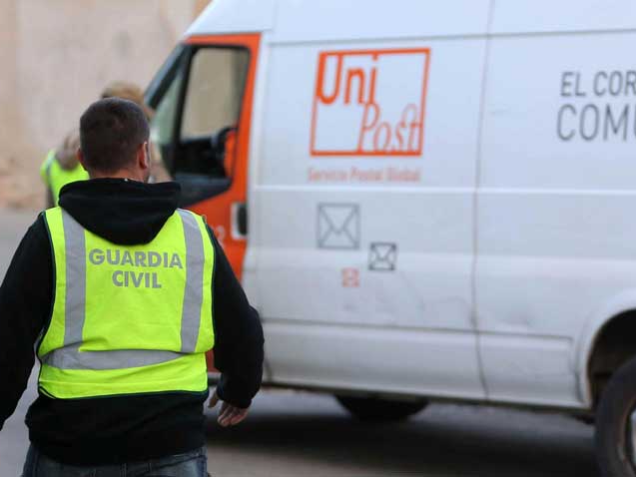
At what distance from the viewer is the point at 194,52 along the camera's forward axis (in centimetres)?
1698

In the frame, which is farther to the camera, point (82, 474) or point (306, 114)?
point (306, 114)

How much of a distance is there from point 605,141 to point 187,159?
3.63m

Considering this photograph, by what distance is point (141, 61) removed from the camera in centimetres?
3642

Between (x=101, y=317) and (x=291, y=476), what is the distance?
7961 mm

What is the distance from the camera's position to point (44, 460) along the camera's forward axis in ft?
25.2

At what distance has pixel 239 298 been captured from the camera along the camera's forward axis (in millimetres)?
7935

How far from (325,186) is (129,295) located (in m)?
7.91

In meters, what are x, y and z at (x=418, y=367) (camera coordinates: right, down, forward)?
(0.41, 0.53, 14.99)

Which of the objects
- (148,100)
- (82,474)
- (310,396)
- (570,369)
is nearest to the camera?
(82,474)

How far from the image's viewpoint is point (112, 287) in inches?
299

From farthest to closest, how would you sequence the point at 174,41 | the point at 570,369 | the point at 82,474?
the point at 174,41
the point at 570,369
the point at 82,474

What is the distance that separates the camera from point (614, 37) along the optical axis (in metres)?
13.8

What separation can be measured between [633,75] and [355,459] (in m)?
3.53

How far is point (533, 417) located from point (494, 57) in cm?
537

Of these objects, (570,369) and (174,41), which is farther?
(174,41)

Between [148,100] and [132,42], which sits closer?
[148,100]

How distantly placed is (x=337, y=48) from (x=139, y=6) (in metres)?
20.9

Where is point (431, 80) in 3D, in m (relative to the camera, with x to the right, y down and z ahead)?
(0.46, -0.64, 14.89)

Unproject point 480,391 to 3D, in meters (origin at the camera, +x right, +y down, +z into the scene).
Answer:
(0.66, 0.62, 14.79)

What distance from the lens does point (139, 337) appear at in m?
7.62

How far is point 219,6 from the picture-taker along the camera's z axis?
1676 cm

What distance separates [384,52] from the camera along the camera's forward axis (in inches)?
598
